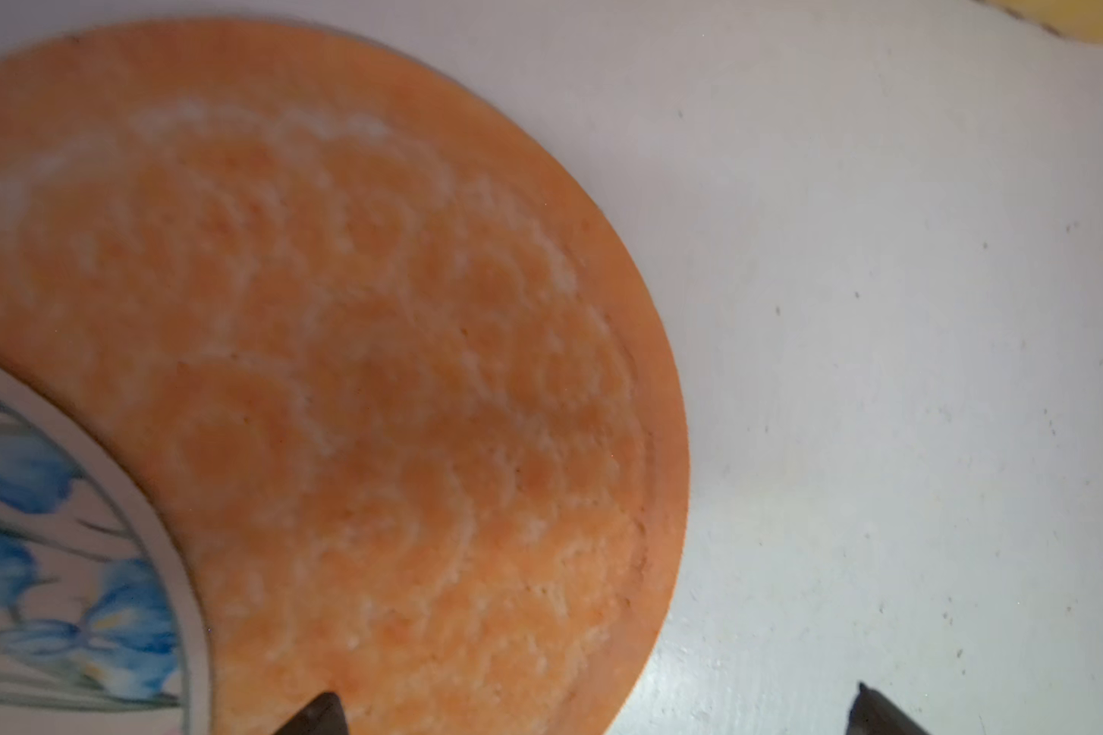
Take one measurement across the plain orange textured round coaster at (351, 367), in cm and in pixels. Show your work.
Actual span ≈ 13.3 cm
Edge pixels: (155, 506), (591, 200)
Span in pixels = √((591 - 155)² + (506 - 200)²) = 533 px
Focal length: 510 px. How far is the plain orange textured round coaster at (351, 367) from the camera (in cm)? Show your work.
Distance from the camera = focal length × actual span / span in pixels = 510 × 13.3 / 533 = 12.7 cm
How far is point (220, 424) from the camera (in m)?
0.123
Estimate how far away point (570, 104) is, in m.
0.149
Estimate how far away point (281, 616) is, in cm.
13.1
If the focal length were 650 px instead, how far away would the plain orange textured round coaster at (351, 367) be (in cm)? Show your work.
Distance from the camera = focal length × actual span / span in pixels = 650 × 13.3 / 533 = 16.2 cm
